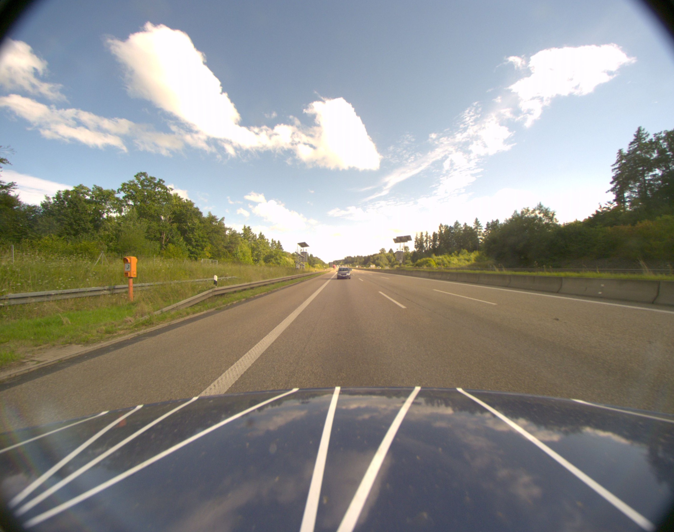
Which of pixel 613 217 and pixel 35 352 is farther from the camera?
pixel 613 217

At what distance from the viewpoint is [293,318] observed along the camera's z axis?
808cm

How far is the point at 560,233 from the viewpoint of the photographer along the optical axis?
37241 mm

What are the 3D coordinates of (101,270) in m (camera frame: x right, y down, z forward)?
(-12.72, 0.08, 12.68)

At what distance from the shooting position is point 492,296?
11927mm

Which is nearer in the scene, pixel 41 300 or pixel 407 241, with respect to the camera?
pixel 41 300

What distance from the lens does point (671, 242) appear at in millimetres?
25940

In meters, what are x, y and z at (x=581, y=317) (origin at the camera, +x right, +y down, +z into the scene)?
(7.32, 1.45, 7.12)

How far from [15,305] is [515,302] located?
662 inches

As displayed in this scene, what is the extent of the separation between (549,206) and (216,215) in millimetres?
81072

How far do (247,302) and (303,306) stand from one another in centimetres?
361

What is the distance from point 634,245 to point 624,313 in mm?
32650

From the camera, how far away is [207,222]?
67447 millimetres

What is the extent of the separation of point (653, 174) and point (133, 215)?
116849 mm

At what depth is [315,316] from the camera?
8314 mm

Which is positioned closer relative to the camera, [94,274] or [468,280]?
[94,274]

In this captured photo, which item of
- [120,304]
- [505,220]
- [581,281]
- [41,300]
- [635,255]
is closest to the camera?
[41,300]

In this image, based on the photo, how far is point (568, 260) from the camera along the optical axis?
3630 centimetres

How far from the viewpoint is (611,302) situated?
30.2ft

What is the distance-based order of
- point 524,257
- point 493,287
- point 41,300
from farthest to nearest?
point 524,257 → point 493,287 → point 41,300

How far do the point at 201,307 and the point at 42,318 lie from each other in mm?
4085

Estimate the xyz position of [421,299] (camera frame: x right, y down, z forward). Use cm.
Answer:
(405, 150, 1158)

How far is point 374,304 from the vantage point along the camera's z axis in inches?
408
